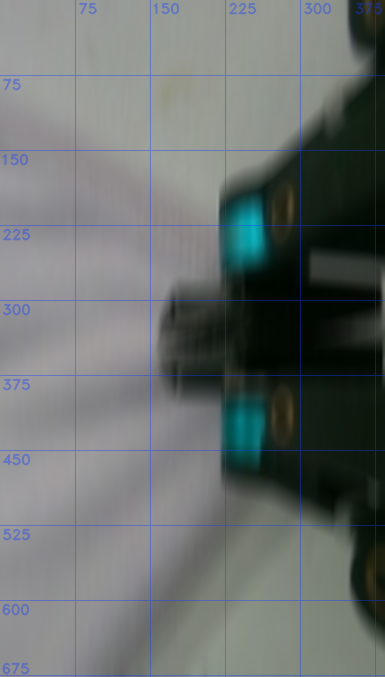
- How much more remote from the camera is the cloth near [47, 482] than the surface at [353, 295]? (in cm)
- Around 7.3 centimetres
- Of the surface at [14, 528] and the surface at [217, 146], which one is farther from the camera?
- The surface at [14, 528]
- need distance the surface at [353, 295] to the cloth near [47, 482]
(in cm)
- Around 11.5 centimetres
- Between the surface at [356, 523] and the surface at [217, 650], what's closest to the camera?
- The surface at [356, 523]
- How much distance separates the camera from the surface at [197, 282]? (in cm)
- Around 13.4 centimetres
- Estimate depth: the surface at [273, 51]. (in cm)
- Around 12.9 centimetres
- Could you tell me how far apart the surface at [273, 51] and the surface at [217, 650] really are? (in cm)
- Around 15.3 centimetres
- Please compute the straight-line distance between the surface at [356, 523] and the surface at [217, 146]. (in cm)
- Around 10.2 centimetres
